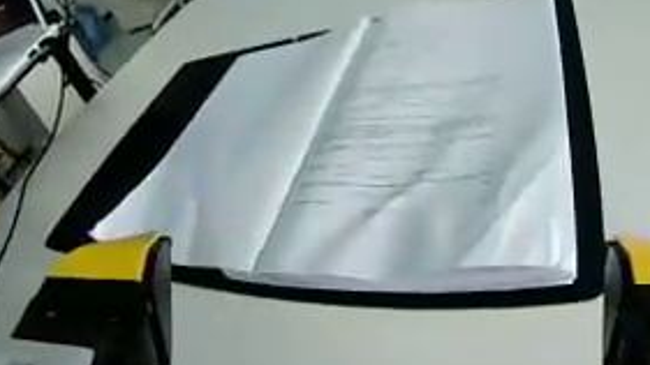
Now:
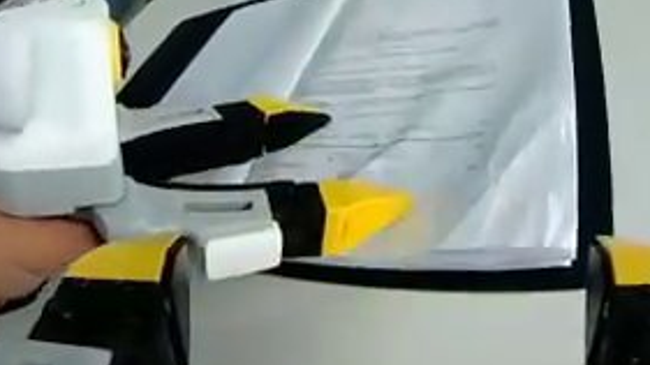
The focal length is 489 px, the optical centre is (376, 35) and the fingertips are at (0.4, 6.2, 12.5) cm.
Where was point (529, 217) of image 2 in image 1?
[537, 241]
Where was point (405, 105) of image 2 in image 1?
[420, 150]
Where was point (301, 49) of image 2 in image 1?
[317, 97]
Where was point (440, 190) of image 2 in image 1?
[456, 220]
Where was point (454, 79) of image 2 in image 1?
[463, 128]
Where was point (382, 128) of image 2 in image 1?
[400, 170]
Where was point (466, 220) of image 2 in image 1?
[481, 243]
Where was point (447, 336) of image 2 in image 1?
[466, 342]
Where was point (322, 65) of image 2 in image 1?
[339, 112]
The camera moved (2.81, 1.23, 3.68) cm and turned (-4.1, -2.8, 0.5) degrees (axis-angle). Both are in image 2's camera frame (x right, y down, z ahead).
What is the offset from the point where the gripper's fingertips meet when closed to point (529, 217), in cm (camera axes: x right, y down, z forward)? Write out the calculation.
Same point in image 1: (537, 241)
Lens distortion: too large to triangulate
Depth by eye: about 17.6 cm
Right of the camera: about 6.0 cm
Down from the camera: about 7.2 cm
Offset = (right, down, depth) - fingertips = (6.0, 7.2, 17.6) - (0.4, 6.2, 12.5) = (5.6, 1.0, 5.1) cm
Between the fingers? no
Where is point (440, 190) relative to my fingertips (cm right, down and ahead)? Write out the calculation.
Same point in image 1: (456, 220)
Lens distortion: too large to triangulate
Depth by eye: about 21.0 cm
Right of the camera: about 2.9 cm
Down from the camera: about 7.0 cm
Offset = (right, down, depth) - fingertips = (2.9, 7.0, 21.0) - (0.4, 6.2, 12.5) = (2.5, 0.8, 8.5) cm
Between the fingers? no
